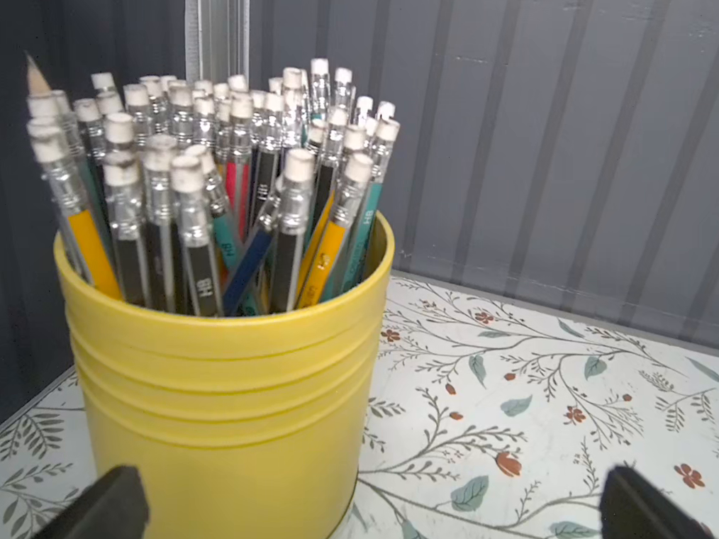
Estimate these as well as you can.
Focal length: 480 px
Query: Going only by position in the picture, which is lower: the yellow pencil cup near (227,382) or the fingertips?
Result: the fingertips
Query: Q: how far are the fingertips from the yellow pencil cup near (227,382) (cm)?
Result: 5.5 centimetres
